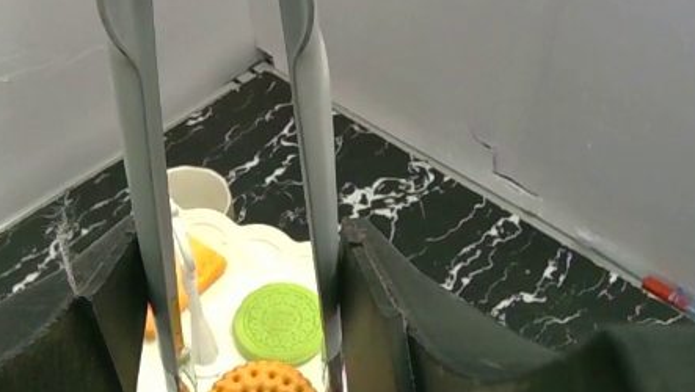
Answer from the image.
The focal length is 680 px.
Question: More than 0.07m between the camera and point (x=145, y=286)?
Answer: yes

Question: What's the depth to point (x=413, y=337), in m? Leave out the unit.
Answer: 0.081

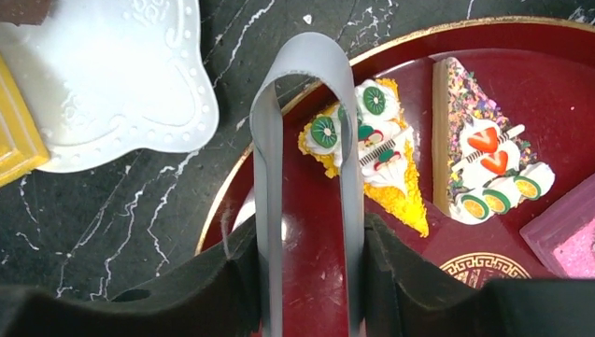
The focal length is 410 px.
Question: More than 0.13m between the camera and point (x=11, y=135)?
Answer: yes

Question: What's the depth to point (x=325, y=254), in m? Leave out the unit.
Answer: 0.214

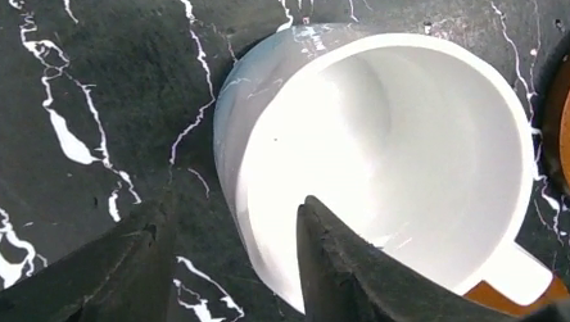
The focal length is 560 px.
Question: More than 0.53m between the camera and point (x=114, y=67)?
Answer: no

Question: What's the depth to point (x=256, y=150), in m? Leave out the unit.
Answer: 0.145

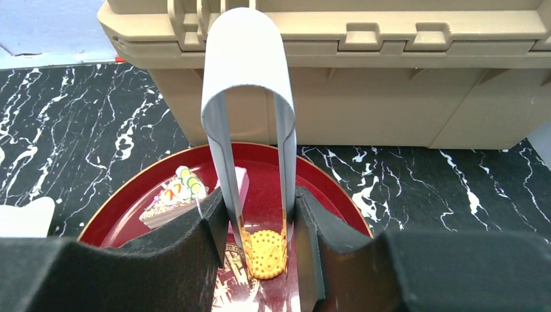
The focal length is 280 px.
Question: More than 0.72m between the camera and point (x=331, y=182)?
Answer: no

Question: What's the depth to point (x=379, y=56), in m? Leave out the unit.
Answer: 0.211

